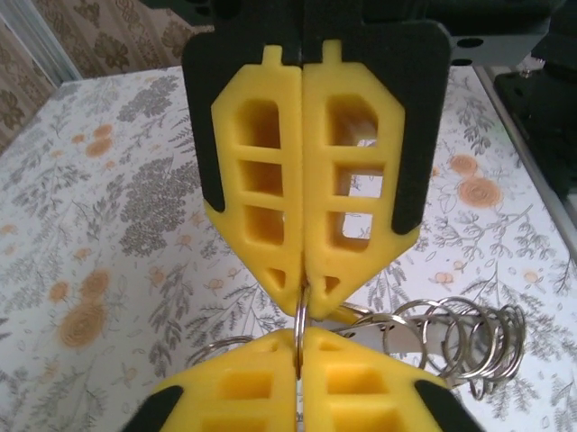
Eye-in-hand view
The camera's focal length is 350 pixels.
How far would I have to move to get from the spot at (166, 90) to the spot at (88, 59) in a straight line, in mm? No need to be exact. 246mm.
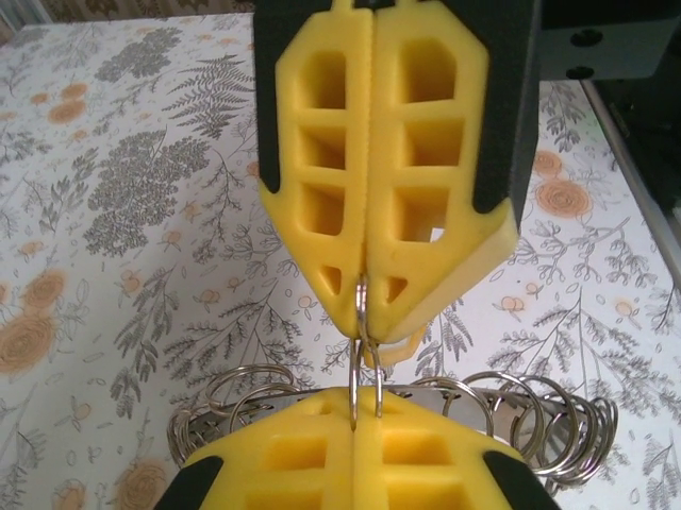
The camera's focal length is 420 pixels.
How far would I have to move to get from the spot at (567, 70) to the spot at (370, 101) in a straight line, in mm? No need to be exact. 66mm.
